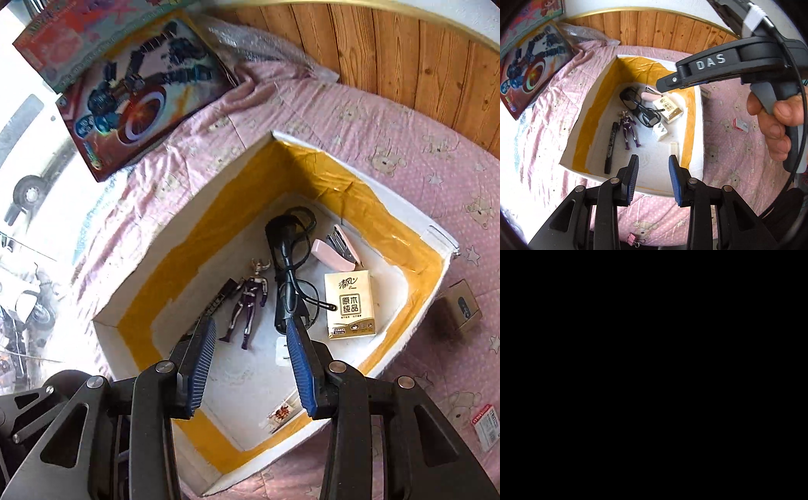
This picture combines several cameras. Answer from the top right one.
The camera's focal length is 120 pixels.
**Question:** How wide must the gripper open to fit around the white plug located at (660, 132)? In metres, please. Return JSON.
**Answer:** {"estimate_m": 0.036}

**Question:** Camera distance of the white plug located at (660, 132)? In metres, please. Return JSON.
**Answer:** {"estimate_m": 0.287}

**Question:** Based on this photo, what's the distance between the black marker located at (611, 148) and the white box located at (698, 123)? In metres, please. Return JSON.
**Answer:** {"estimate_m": 0.204}

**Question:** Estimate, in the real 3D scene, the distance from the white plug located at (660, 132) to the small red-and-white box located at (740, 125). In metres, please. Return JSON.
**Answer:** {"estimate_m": 0.315}

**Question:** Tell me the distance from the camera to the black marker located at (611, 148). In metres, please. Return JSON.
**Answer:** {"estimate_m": 0.273}

